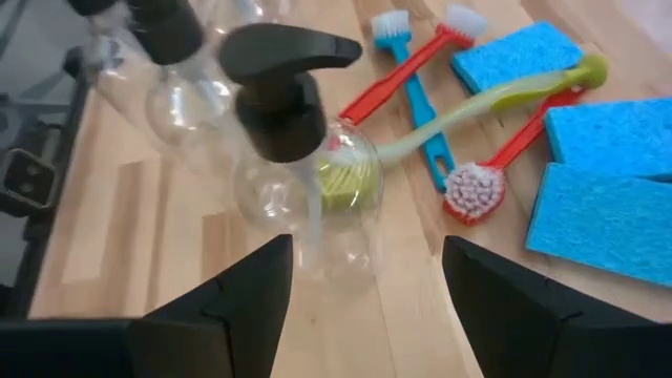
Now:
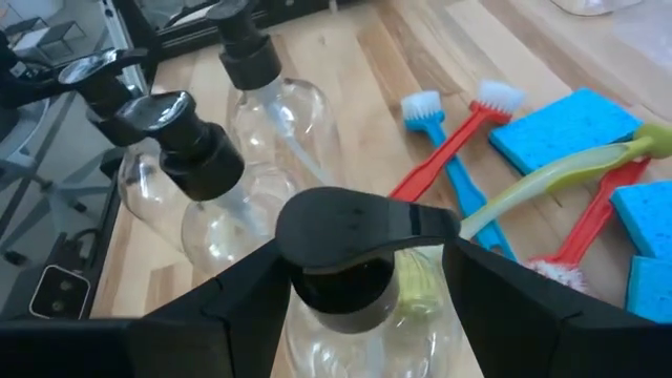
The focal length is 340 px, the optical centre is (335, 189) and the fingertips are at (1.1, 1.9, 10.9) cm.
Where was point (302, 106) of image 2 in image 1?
[273, 3]
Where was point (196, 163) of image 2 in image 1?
[161, 16]
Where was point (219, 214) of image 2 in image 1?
[180, 86]
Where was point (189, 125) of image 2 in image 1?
out of view
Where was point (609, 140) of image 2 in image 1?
[554, 69]
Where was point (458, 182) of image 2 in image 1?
[414, 97]
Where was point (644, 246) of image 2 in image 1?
[559, 156]
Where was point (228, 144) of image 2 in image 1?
[190, 8]
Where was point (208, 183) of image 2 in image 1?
[170, 45]
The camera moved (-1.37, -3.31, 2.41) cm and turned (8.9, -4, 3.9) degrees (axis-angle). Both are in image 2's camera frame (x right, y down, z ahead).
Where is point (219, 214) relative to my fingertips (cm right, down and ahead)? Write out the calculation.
In image 1: (180, 86)
Lens distortion: small
With the camera's turn undone = (180, 86) rotated by (-8.9, 4, -3.9) degrees = (208, 153)
Shift in y = 153 - 214 = -61 px
Pixels from centre = 153 - 189 = -36 px
Depth = (focal length * move down - pixels from centre * move ahead) / shift = (340 * (-3.31) - (-36) * 2.41) / (-61) = (-1125.4 - (-86.76)) / (-61) = -1038.64 / (-61) = 17.0 cm
Right of the camera = (x - centre x) * depth / focal length = (219 - 335) * 17.0 / 340 = -5.8 cm
Down from the camera = (y - centre y) * depth / focal length = (214 - 189) * 17.0 / 340 = 1.2 cm
From the fingertips = (right, down, depth) - fingertips = (-5.8, 1.2, 17.0) - (1.1, 1.9, 10.9) = (-6.9, -0.7, 6.1) cm
Between the fingers? no
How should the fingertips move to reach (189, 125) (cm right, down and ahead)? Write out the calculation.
In image 1: out of view, so can't triangulate
Depth: about 13.2 cm
Right of the camera = (x - centre x) * depth / focal length = (189 - 335) * 13.2 / 340 = -5.7 cm
Down from the camera = (y - centre y) * depth / focal length = (125 - 189) * 13.2 / 340 = -2.5 cm
From the fingertips = (right, down, depth) - fingertips = (-5.7, -2.5, 13.2) - (1.1, 1.9, 10.9) = (-6.8, -4.4, 2.3) cm
Between the fingers? no
